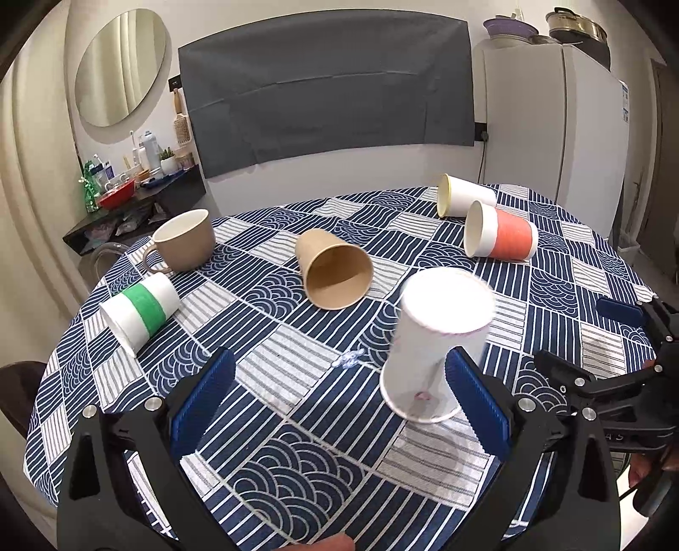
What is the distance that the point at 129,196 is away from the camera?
0.700 metres

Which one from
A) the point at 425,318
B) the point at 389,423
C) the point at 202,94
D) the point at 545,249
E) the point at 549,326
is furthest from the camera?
the point at 202,94

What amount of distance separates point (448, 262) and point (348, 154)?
30.82 inches

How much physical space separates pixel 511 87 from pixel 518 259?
88.9cm

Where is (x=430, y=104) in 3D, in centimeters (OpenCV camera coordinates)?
(36.8, -68.5, 83.1)

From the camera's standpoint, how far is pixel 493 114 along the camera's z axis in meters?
0.811

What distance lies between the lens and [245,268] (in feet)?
1.138

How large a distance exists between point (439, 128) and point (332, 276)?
94.9cm

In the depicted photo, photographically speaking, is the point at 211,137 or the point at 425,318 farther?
the point at 211,137

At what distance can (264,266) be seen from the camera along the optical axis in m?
0.341

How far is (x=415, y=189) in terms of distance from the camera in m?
0.511

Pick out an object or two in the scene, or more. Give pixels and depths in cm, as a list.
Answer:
- brown paper cup (335,271): 30.1 cm
- green-banded cup (140,312): 21.8 cm
- orange-banded cup (500,236): 26.5 cm
- tablecloth (296,360): 22.0 cm
- tan mug (184,240): 31.8 cm

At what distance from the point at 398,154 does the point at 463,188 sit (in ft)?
2.275

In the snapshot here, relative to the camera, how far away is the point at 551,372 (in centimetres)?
12.0

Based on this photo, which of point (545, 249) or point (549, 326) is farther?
point (545, 249)

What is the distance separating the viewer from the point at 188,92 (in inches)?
27.54

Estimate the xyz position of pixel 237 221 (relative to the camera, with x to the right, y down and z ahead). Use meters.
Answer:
(-0.200, -0.109, 0.482)

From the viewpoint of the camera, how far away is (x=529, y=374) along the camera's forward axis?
6.74 inches
